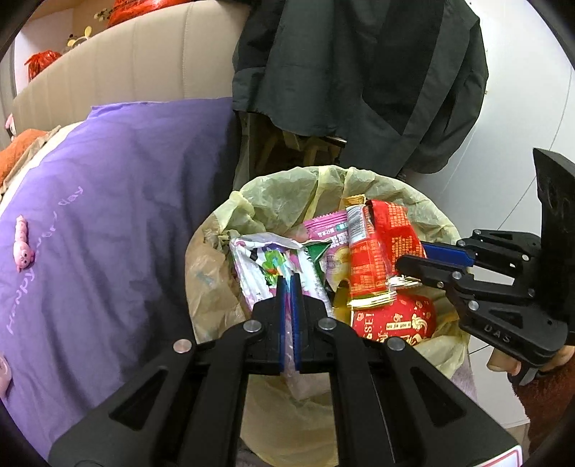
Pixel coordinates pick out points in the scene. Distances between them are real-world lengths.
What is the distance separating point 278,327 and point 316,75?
45.1 centimetres

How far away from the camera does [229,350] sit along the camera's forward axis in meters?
0.064

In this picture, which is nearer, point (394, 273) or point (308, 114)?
point (394, 273)

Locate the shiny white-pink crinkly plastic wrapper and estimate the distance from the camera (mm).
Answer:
(259, 266), 138 mm

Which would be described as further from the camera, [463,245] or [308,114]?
[308,114]

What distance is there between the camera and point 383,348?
6.6 cm

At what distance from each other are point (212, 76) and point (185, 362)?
668mm

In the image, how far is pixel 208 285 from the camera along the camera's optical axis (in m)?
0.116

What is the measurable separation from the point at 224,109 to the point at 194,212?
32.0 cm

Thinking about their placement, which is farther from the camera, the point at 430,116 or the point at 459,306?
the point at 430,116

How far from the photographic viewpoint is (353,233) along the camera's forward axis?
6.61 inches

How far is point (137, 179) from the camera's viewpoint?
25.3 cm

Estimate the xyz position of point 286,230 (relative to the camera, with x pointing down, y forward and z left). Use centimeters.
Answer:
(0.1, 21.6, -0.1)

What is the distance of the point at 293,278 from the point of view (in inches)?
4.46

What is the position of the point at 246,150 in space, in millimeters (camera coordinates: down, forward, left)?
(-292, 774, 143)

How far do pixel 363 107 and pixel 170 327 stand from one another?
46.3cm

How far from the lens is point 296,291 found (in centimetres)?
10.2

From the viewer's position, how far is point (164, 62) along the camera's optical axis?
43.5 cm
